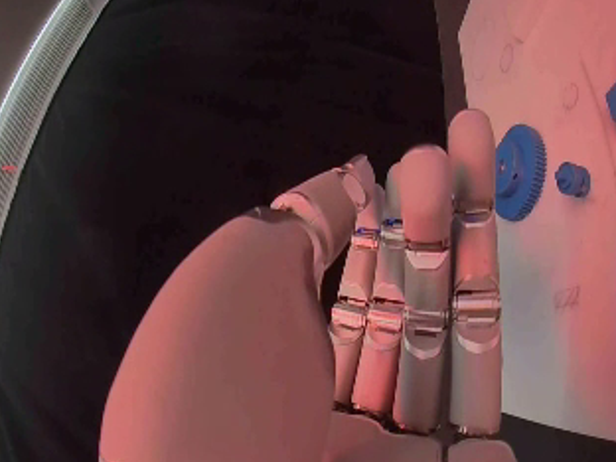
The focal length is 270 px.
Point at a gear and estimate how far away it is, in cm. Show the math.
Location: (516, 166)
Endpoints: (521, 125), (521, 220)
Span in the image = 220 − 125 = 95 px
Physical span ≈ 5.6 cm
Distance = focal length × physical span ÷ span in the image = 270 × 5.6 ÷ 95 = 15.9 cm
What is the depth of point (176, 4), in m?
0.837
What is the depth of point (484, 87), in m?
0.220
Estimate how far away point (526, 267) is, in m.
0.151
